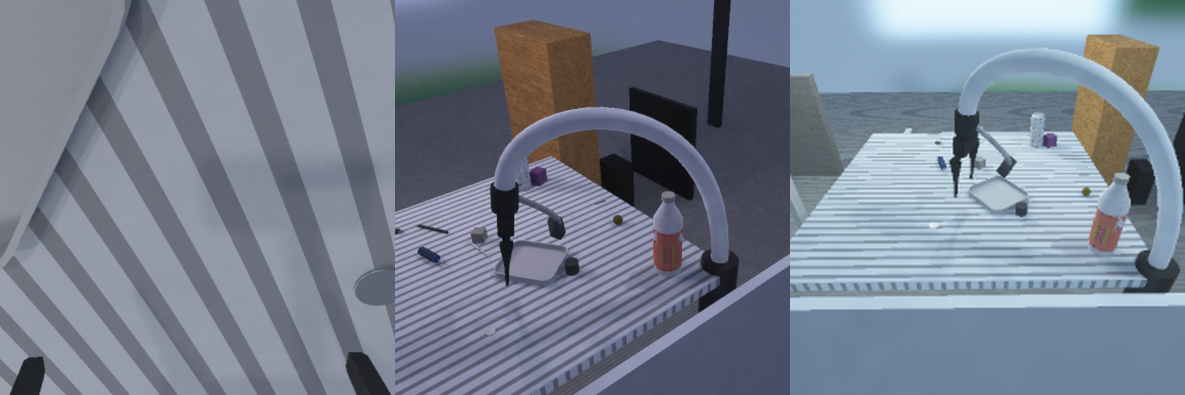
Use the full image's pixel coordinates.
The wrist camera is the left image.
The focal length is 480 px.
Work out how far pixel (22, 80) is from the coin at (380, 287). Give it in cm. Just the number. 18.6
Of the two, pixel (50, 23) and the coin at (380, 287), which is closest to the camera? pixel (50, 23)
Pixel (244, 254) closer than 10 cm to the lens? No.
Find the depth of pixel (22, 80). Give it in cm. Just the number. 17.7
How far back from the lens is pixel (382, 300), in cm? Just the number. 23.9
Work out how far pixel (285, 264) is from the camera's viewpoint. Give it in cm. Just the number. 23.0
